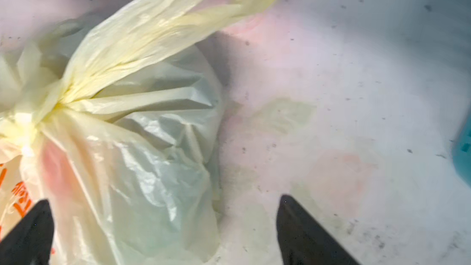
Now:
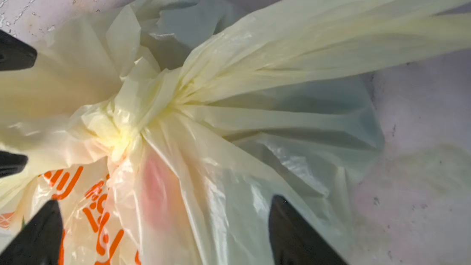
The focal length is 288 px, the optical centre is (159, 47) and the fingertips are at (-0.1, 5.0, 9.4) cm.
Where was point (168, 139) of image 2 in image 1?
[59, 128]
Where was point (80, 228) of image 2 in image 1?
[13, 220]
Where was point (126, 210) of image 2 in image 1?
[33, 186]
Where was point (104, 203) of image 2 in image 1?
[27, 194]
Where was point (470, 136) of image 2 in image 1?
[293, 88]
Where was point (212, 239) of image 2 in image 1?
[99, 192]
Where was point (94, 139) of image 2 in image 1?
[4, 140]
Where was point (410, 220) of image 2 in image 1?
[267, 158]
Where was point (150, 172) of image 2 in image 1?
[46, 153]
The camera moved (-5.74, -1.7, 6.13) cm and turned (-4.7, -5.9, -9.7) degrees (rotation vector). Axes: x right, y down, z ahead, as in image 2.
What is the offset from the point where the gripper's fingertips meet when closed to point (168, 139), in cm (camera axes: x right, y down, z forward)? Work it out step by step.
Match in image 1: (59, 128)
Lens distortion: small
Corrected for the turn = (59, 128) rotated by (4.7, 5.9, 9.7) degrees = (83, 86)
Disparity in x = 83 - 168 = -85 px
Pixels from centre = 83 - 159 = -76 px
Depth = (focal length * move right - pixels from centre * move ahead) / disparity = (288 * (-5.74) - (-76) * 6.13) / (-85) = (-1653.12 - (-465.88)) / (-85) = -1187.24 / (-85) = 14.0 cm
Right of the camera ≈ 0.4 cm
Down from the camera ≈ 4.1 cm
From the fingertips = (right, down, depth) - fingertips = (0.4, 4.1, 14.0) - (-0.1, 5.0, 9.4) = (0.5, -0.9, 4.6) cm
Between the fingers? no
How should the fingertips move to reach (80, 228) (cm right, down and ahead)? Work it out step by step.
Match in image 1: (13, 220)
Lens distortion: small
Corrected for the turn = (13, 220) rotated by (4.7, 5.9, 9.7) degrees = (31, 160)
Disparity in y = 160 - 228 = -68 px
Pixels from centre = 160 - 47 = 113 px
Depth = (focal length * move down - pixels from centre * move ahead) / disparity = (288 * (-1.7) - 113 * 6.13) / (-68) = (-489.6 - 692.69) / (-68) = -1182.29 / (-68) = 17.4 cm
Right of the camera ≈ -4.8 cm
Down from the camera ≈ 10.3 cm
From the fingertips = (right, down, depth) - fingertips = (-4.8, 10.3, 17.4) - (-0.1, 5.0, 9.4) = (-4.7, 5.3, 8.0) cm
Between the fingers? no
